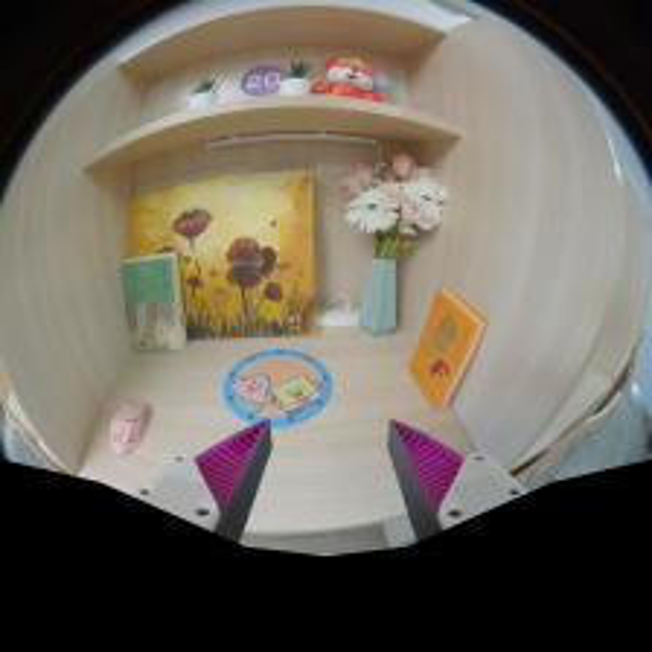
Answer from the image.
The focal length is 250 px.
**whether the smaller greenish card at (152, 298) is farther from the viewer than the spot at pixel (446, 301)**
yes

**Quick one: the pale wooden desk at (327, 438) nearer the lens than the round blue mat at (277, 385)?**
yes

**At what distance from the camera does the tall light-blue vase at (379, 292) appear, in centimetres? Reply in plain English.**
Relative to the camera, the tall light-blue vase at (379, 292) sits at a depth of 56.8 centimetres.

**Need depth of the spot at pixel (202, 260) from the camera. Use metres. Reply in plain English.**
The depth of the spot at pixel (202, 260) is 0.539 metres.

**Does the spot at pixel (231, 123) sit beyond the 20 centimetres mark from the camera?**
yes

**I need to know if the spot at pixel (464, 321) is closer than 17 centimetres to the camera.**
no

